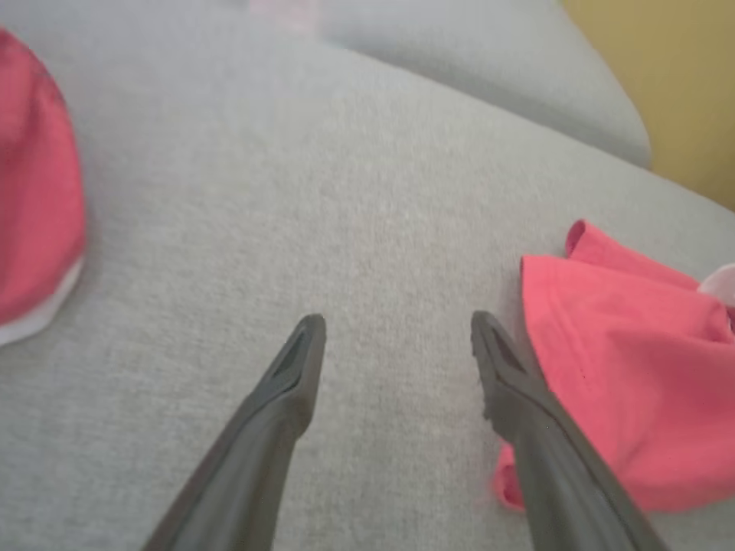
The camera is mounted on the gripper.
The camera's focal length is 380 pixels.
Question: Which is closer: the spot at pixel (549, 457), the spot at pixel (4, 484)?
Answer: The spot at pixel (549, 457).

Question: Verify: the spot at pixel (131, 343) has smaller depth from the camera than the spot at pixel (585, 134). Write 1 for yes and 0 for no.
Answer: 1

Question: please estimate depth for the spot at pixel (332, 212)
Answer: 19.7 cm.

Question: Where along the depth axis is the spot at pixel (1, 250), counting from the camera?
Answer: 11.8 cm.

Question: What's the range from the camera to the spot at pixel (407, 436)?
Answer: 14.5 cm.

